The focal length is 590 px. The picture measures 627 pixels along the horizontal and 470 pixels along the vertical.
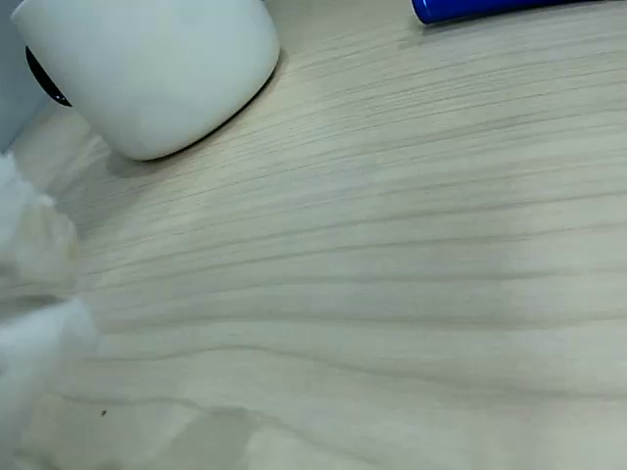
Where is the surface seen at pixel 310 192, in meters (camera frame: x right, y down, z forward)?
(-0.007, -0.013, 0.141)

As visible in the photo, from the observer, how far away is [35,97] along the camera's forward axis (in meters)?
0.51

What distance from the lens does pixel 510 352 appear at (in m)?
0.09

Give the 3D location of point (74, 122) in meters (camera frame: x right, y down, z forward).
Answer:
(-0.178, -0.084, 0.346)

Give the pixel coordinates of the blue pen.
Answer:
[481,9]

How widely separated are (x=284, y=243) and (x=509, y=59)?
0.248ft

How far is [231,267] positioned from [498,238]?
2.51 inches

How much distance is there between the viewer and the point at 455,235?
4.24 inches

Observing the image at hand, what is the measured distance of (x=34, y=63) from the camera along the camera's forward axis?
8.29 inches

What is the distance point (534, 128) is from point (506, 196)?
0.02m

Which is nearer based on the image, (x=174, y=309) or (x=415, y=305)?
(x=415, y=305)

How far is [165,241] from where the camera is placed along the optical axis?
161 mm

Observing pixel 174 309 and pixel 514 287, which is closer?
pixel 514 287

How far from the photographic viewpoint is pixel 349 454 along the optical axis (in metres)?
0.09

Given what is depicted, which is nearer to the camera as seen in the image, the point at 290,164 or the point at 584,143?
the point at 584,143

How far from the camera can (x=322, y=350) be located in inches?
4.10

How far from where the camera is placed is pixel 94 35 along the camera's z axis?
0.507 feet

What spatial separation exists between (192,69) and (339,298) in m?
0.10

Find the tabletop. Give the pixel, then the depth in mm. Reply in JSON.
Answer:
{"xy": [392, 274], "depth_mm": 109}
